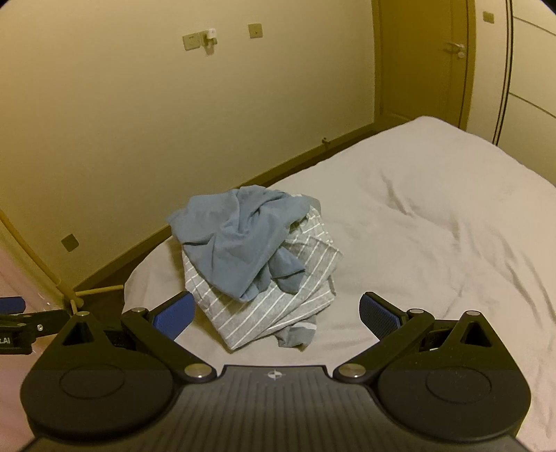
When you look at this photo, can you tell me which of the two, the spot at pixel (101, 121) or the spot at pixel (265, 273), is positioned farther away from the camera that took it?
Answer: spot at pixel (101, 121)
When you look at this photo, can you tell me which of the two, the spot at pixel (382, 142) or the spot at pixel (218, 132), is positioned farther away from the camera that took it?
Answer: spot at pixel (218, 132)
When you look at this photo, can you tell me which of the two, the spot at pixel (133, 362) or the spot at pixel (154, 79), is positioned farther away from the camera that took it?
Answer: spot at pixel (154, 79)
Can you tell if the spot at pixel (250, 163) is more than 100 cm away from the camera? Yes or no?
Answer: yes
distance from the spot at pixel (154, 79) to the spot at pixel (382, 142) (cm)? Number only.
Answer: 117.5
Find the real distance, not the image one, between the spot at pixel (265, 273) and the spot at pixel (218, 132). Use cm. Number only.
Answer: 137.9
